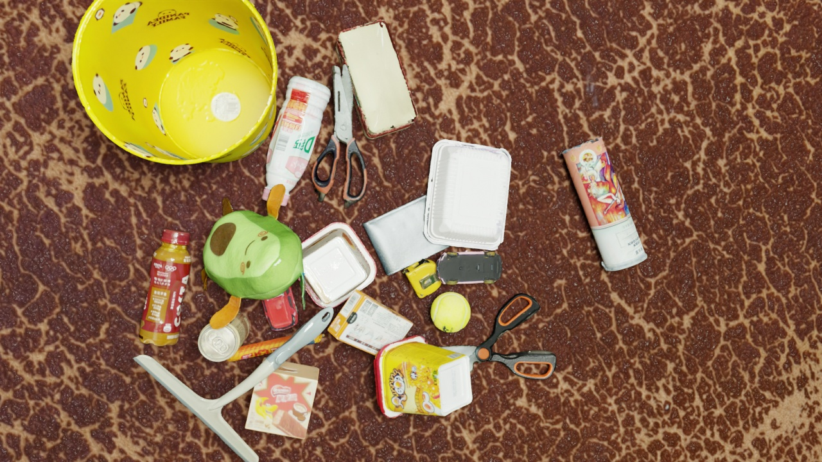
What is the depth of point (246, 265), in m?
0.803
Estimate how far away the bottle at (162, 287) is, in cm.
90.6
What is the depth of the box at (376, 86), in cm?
92.5
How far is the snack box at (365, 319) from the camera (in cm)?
91.2
